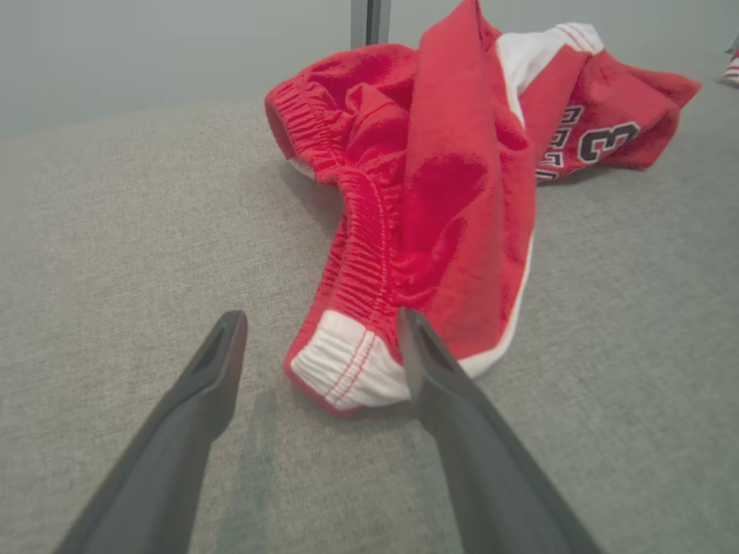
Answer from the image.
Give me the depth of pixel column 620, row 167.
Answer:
The depth is 233 millimeters.
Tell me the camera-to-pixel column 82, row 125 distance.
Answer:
It's 295 millimeters away.
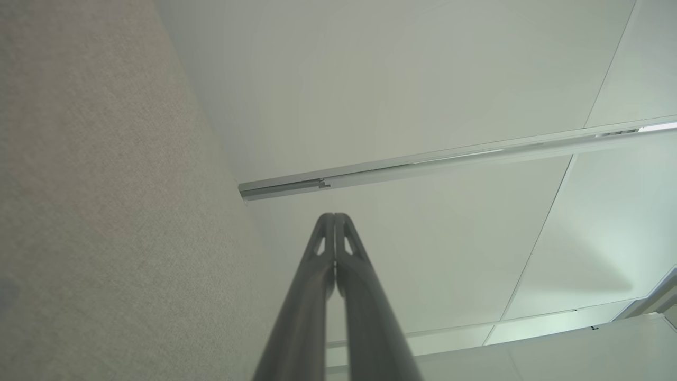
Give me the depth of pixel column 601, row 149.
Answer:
The depth is 789 millimeters.
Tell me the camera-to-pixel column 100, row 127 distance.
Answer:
It's 180 millimeters away.
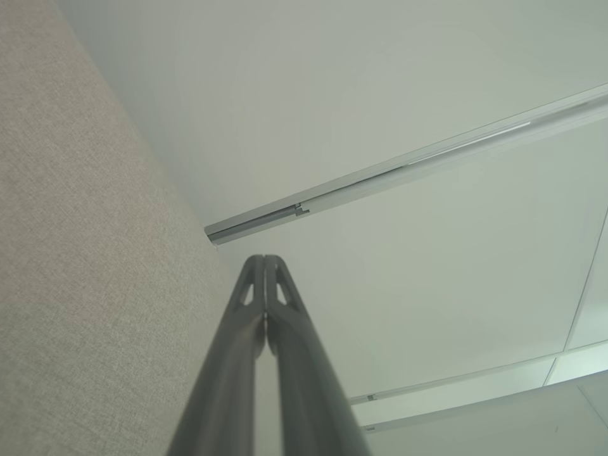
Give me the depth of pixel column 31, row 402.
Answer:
The depth is 131 millimeters.
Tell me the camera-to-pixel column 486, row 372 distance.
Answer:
It's 1333 millimeters away.
